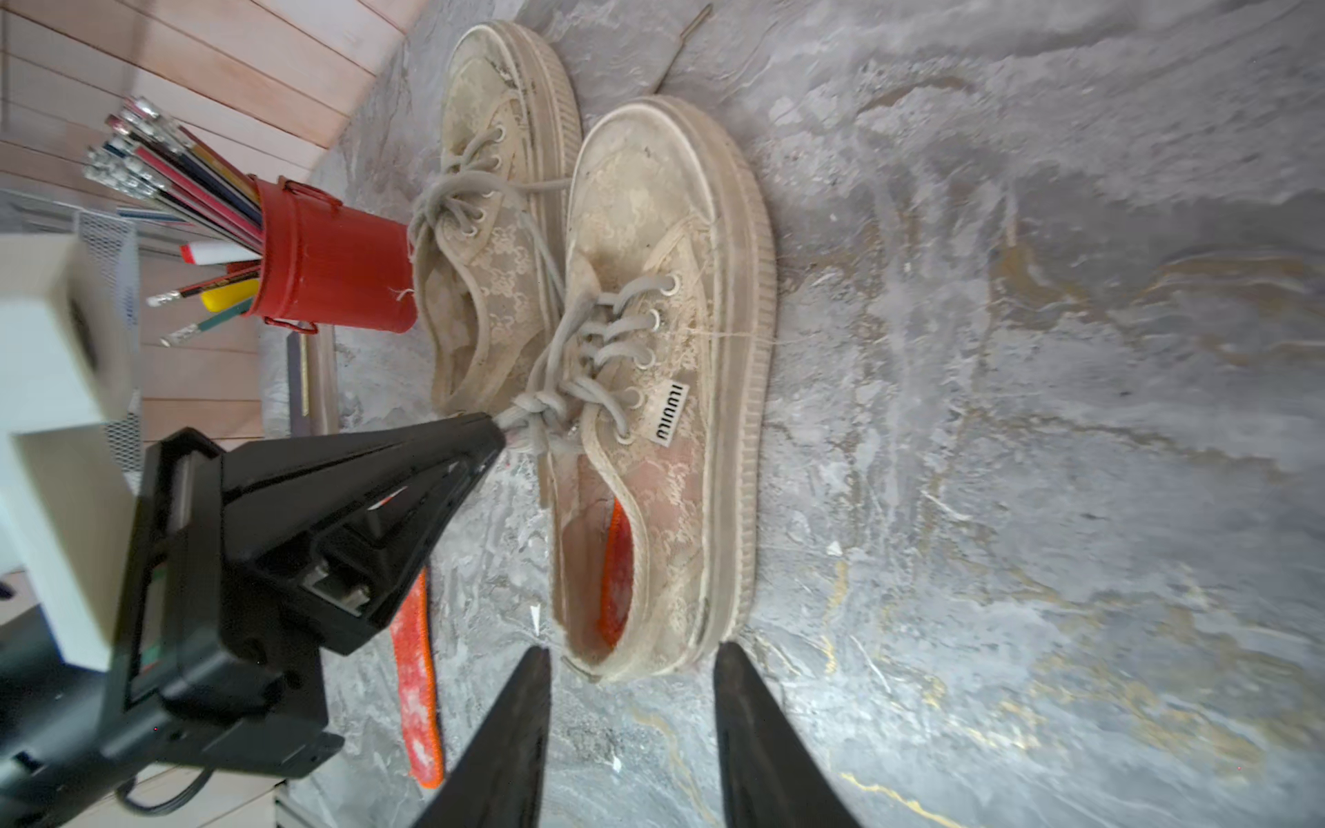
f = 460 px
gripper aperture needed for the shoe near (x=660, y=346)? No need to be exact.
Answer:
105 millimetres
